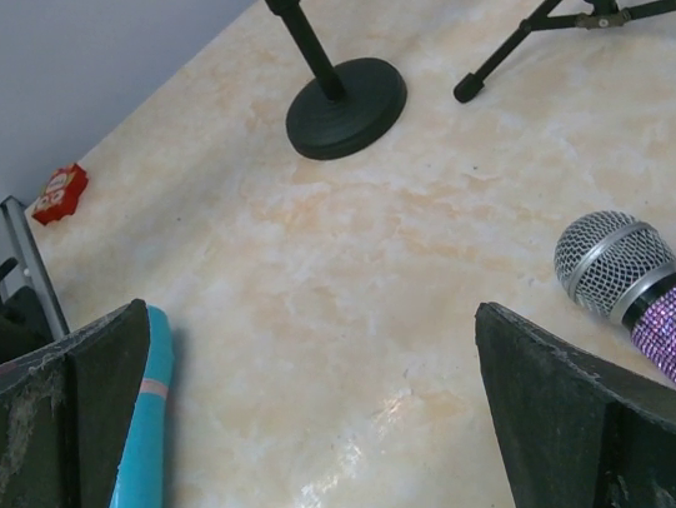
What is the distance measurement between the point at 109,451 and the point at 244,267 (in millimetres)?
303

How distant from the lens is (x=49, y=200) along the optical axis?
0.589m

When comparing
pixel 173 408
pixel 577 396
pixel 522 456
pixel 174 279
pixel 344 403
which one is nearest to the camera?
pixel 577 396

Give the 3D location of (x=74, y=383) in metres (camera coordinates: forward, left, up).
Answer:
(0.102, 0.050, -0.025)

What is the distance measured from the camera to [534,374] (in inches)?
4.33

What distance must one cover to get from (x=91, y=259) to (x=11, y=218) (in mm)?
203

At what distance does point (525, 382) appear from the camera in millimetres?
114

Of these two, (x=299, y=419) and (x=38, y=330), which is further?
(x=38, y=330)

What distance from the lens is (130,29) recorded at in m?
0.664

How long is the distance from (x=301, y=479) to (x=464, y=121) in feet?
0.889

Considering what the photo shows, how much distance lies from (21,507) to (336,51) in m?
0.510

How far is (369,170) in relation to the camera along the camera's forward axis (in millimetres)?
418

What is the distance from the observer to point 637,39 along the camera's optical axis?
37.4cm

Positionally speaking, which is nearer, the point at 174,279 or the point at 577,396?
the point at 577,396

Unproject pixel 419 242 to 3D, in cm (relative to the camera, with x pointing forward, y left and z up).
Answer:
(36.0, -5.4, 0.8)

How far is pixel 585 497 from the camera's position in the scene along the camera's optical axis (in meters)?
0.090

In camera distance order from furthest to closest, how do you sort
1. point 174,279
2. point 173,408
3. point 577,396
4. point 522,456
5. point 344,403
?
1. point 174,279
2. point 173,408
3. point 344,403
4. point 522,456
5. point 577,396

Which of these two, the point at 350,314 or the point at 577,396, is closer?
the point at 577,396

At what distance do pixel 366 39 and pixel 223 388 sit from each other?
354mm

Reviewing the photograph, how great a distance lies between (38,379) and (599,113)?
362mm

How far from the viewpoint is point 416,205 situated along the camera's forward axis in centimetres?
37.9

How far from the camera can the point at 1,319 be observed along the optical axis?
0.430 metres

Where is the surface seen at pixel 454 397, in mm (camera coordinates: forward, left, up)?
(293, -62, -77)
